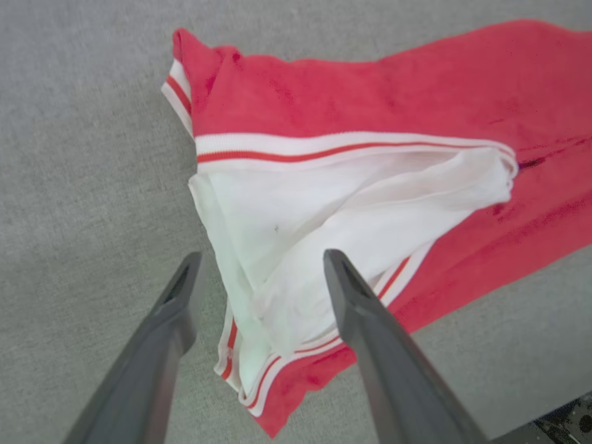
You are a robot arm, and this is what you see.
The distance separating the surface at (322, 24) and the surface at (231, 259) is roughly 150 mm.
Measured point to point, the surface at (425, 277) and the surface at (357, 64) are 124 mm apart.
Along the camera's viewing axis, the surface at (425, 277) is 171 mm out.
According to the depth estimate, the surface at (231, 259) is 145 mm from the camera.
